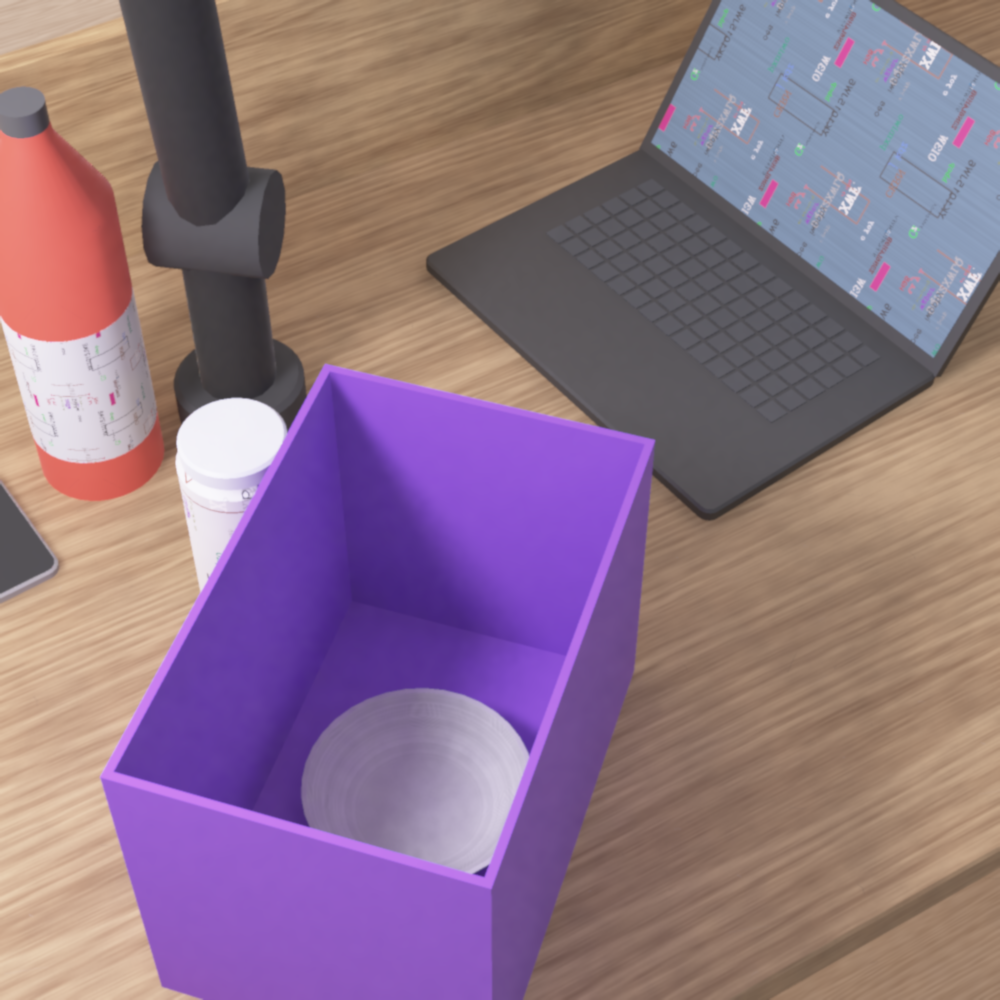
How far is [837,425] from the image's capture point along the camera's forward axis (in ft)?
4.430

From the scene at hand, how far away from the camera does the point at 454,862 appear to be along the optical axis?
111.4 centimetres

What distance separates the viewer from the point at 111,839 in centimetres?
113.8

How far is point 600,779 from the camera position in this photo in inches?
45.90

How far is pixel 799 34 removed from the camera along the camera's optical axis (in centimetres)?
144.7

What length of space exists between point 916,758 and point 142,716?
50.7 centimetres

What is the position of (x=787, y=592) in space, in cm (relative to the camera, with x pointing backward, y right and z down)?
(-126.4, 19.5, 6.3)

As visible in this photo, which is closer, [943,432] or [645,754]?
[645,754]

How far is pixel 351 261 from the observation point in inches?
58.49

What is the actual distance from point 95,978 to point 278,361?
47.8 centimetres

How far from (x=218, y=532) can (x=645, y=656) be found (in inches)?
11.44

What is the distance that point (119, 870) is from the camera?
1.123 m

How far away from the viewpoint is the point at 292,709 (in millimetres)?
1180

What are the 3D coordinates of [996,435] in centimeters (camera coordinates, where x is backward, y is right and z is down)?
(-136.0, 36.2, -4.7)

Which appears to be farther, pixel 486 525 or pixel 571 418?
pixel 571 418

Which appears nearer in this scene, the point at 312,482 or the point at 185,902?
the point at 185,902

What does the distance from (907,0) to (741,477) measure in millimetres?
637
